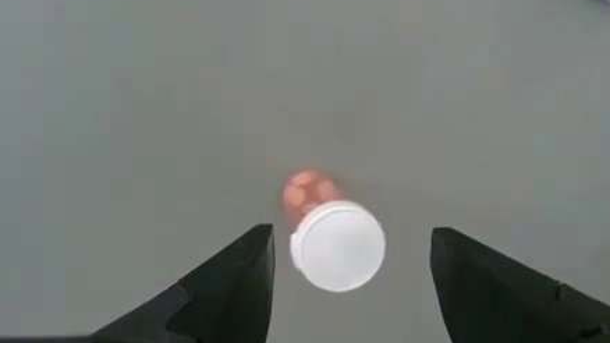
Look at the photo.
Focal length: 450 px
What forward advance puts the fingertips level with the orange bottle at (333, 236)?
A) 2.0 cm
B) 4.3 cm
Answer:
A) 2.0 cm
